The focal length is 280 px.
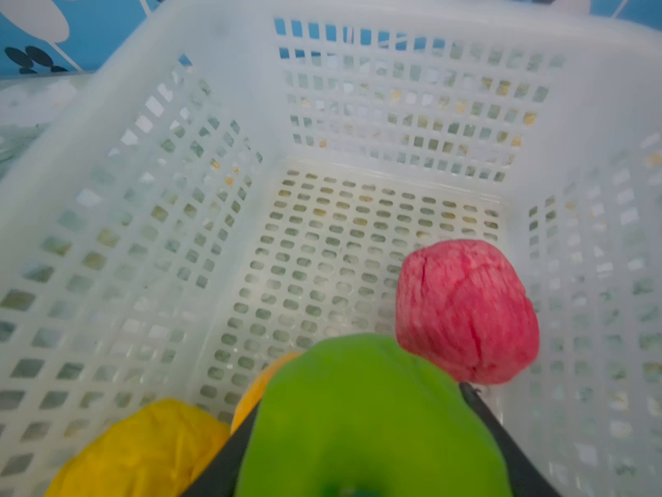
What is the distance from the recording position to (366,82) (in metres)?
0.171

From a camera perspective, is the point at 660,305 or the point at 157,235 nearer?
the point at 660,305

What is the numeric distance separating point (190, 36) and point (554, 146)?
0.715ft

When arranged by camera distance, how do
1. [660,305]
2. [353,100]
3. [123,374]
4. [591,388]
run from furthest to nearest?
[353,100], [123,374], [591,388], [660,305]

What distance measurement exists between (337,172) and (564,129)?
0.151 metres

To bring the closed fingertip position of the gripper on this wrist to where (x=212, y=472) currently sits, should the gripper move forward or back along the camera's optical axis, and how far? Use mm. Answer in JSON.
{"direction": "back", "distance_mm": 34}

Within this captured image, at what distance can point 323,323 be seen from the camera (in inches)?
7.12

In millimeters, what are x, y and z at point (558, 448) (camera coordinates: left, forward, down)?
(-108, 122, 89)

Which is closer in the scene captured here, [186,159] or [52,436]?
[52,436]

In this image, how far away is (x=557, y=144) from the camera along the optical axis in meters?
0.150

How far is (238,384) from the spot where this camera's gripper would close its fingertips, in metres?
0.107

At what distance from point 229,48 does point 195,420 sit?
188 mm

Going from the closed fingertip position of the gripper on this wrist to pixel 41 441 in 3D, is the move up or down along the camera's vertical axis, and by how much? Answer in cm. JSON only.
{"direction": "down", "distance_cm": 2.1}

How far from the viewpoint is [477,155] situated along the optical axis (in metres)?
0.181

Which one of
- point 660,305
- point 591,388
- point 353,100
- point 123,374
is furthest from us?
point 353,100

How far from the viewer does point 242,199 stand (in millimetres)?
210

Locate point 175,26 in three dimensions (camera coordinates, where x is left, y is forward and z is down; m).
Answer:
(0.080, 0.153, -0.109)

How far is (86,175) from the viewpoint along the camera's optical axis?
12.9 cm

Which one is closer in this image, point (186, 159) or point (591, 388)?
point (591, 388)

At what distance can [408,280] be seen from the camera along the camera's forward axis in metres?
0.135

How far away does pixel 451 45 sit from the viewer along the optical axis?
14.0 cm

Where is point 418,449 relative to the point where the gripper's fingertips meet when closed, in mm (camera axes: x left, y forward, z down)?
(-8, -37, -8)

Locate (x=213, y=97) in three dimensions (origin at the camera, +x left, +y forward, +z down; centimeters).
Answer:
(7.1, 17.7, -8.7)

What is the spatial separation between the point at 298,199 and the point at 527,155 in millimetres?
162

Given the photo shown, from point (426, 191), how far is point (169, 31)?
17.9cm

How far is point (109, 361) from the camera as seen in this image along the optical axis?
0.144m

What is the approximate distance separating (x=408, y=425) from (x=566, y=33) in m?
0.177
